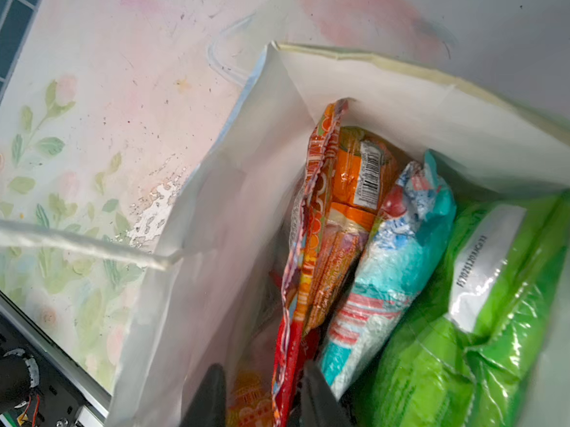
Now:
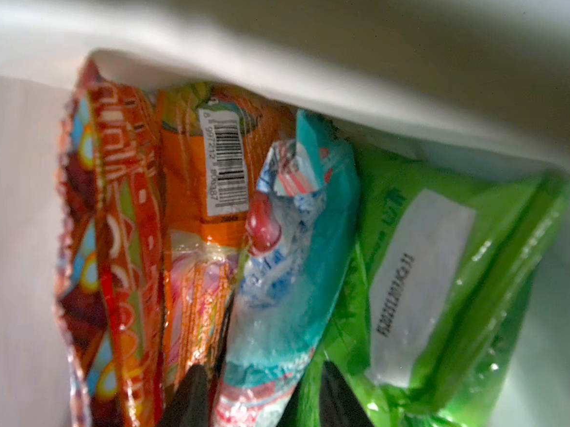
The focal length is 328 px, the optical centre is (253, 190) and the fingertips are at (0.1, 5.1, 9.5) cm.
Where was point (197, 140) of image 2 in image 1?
[357, 158]
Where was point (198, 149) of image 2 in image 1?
[356, 163]
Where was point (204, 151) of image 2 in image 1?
[359, 165]
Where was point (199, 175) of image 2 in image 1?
[353, 179]
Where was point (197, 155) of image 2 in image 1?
[355, 167]
